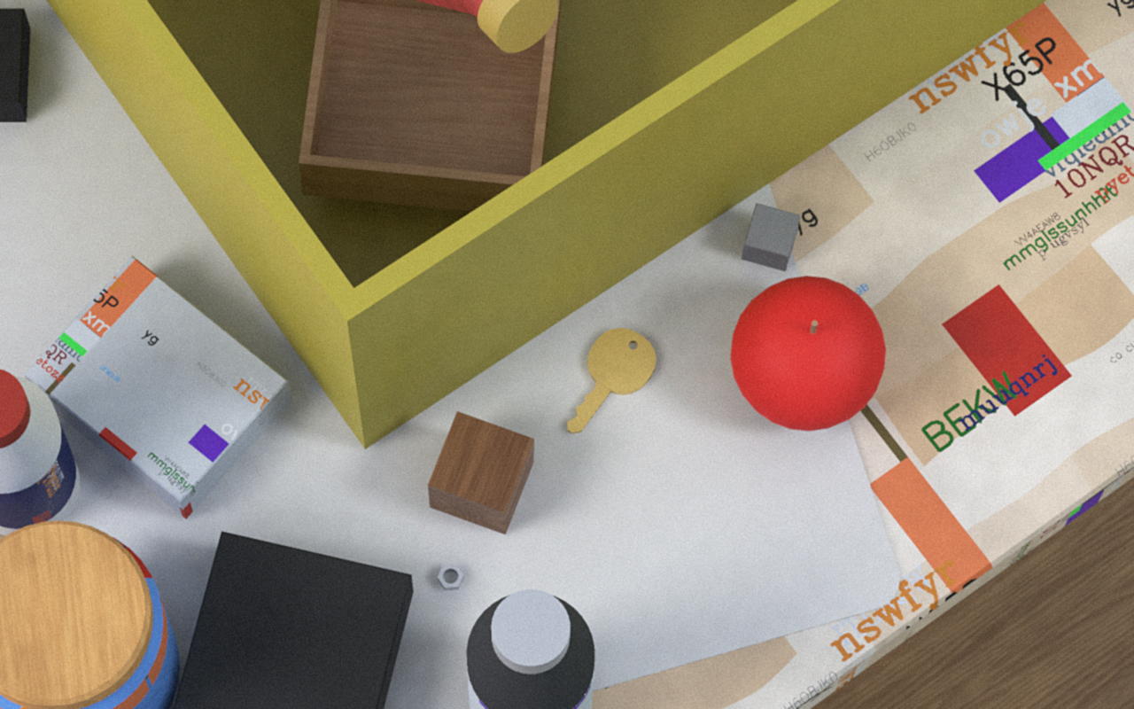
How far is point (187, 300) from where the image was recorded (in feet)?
5.300

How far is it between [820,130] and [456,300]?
20.6 cm

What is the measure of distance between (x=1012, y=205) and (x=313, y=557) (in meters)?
0.342

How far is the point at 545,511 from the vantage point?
1.617m

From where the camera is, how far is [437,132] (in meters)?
1.637

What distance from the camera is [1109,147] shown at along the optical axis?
1.672m

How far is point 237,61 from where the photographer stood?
65.99 inches

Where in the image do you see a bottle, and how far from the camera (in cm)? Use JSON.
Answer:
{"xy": [531, 655], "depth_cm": 145.6}

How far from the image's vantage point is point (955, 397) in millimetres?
1636

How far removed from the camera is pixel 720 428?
64.15 inches

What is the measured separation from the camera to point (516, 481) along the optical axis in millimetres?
1586

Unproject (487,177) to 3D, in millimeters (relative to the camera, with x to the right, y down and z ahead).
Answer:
(-33, -73, 1596)

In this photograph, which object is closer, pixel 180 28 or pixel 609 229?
pixel 609 229

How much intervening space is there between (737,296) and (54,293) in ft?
0.959

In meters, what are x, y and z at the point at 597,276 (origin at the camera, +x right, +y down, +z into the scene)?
(0.013, -0.033, 1.621)

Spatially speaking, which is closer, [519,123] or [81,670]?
[81,670]

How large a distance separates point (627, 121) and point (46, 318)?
29.8 centimetres

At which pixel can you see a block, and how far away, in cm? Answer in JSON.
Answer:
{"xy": [481, 472], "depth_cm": 158.7}

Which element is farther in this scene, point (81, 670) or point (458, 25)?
point (458, 25)
